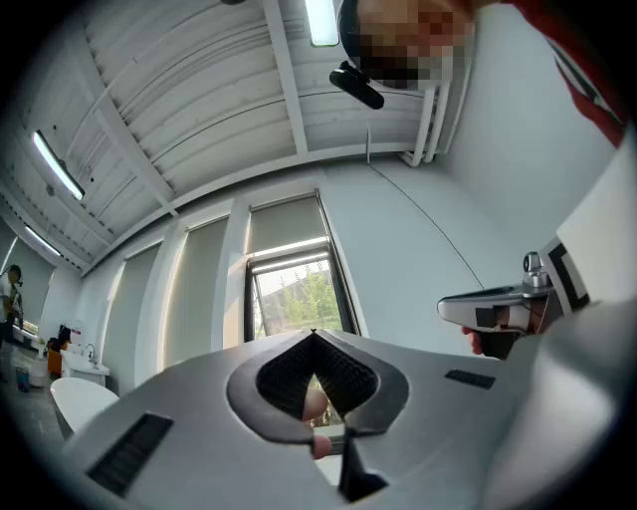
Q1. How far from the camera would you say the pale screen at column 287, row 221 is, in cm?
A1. 136.6 cm

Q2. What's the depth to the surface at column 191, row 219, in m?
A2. 1.440 m

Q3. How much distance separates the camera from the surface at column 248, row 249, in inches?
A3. 49.4 in

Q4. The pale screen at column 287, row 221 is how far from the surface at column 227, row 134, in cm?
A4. 105.8 cm

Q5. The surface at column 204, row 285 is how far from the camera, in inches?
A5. 44.0 in

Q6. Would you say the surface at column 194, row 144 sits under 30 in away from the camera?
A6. no

